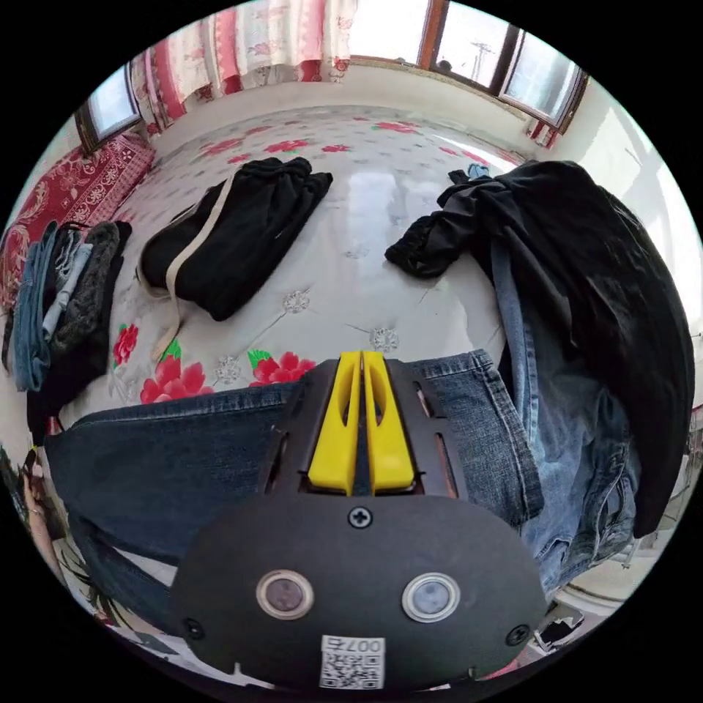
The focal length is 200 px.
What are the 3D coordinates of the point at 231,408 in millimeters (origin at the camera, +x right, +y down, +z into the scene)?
(-149, 61, 223)

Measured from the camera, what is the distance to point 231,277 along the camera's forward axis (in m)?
0.231

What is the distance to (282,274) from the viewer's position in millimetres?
295

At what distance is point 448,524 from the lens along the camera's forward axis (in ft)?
0.133

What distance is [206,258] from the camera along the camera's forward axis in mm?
229

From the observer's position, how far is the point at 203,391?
238mm

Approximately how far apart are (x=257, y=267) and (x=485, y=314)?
1.164 feet

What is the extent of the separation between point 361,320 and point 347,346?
42mm

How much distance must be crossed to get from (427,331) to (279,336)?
203 mm

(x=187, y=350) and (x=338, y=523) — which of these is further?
(x=187, y=350)

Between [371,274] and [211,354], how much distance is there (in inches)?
10.38

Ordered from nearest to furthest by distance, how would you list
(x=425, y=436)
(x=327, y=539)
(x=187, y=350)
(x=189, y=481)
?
1. (x=327, y=539)
2. (x=425, y=436)
3. (x=189, y=481)
4. (x=187, y=350)

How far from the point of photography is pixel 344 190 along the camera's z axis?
1.221ft

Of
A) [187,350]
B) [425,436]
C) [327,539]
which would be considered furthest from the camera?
[187,350]

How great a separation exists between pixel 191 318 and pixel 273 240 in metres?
0.181

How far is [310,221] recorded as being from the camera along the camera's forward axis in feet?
1.100

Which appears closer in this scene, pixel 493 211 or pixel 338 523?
pixel 338 523

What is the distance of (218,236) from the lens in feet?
0.809

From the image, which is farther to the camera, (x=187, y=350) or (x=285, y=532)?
(x=187, y=350)

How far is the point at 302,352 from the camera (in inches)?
10.20

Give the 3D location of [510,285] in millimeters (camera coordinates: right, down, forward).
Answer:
(241, -111, 248)

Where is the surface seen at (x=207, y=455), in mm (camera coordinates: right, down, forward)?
(-185, 122, 206)

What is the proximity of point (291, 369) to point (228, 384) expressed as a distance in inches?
3.52
